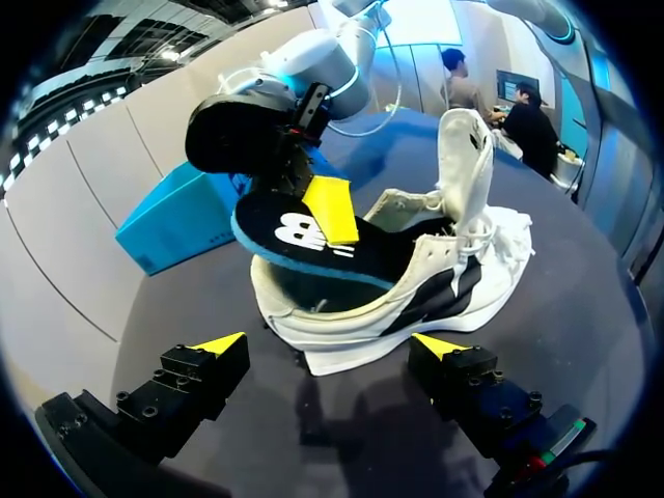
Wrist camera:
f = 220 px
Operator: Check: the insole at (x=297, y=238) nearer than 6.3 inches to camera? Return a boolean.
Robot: True
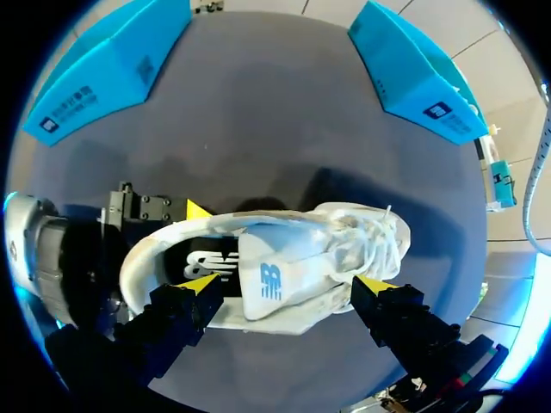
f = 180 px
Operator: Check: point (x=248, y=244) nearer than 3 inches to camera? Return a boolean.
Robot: False
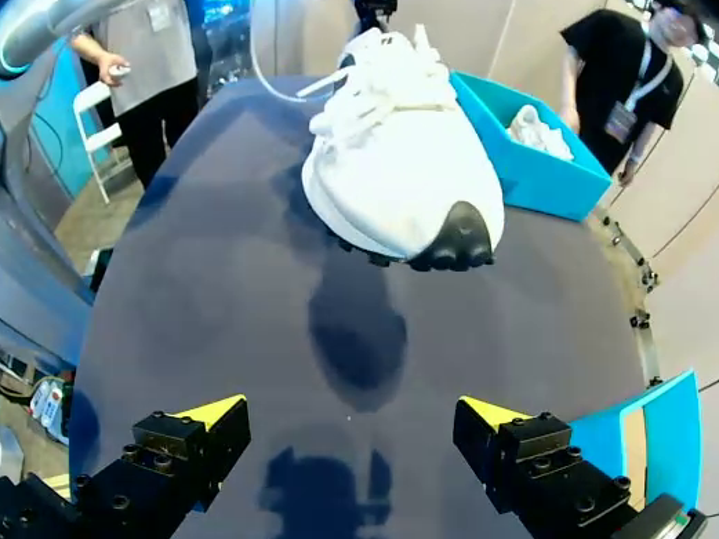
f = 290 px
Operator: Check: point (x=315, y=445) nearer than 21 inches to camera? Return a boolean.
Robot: True
